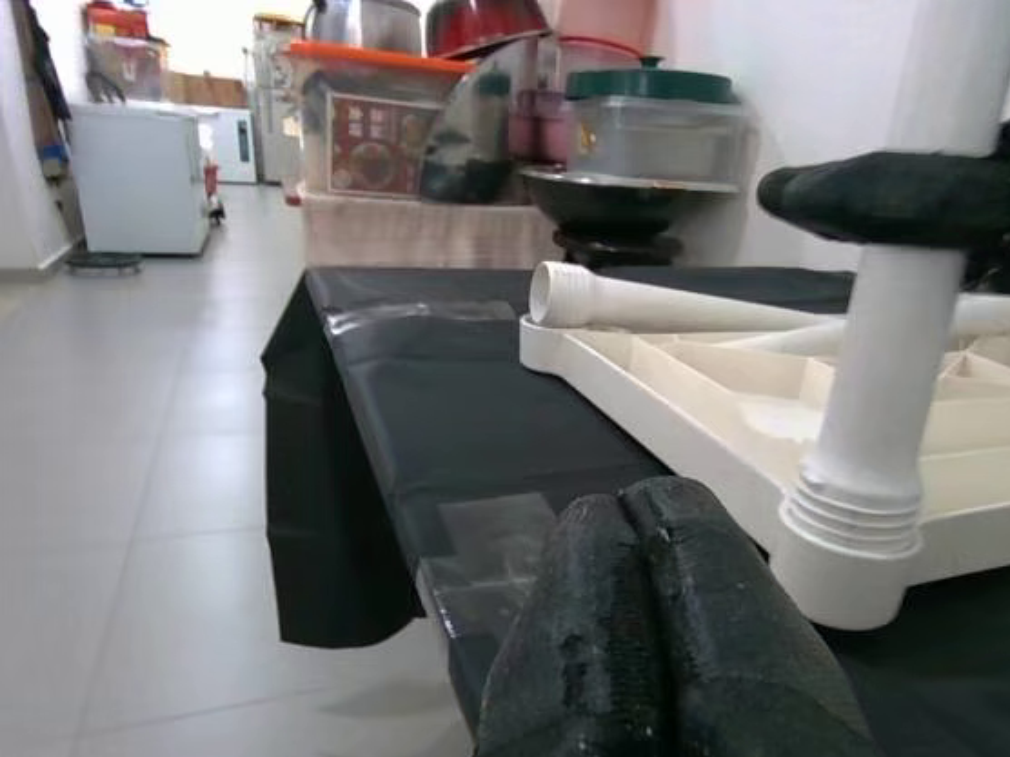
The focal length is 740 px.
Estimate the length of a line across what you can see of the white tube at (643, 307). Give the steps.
Real size: about 21.5 cm
Edge pixels: (530, 291), (789, 328)
Apparent size = sqrt((789 - 530)^2 + (328 - 291)^2) = 262 px
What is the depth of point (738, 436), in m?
0.386
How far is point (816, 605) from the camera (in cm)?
29.6
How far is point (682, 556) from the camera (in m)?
0.077
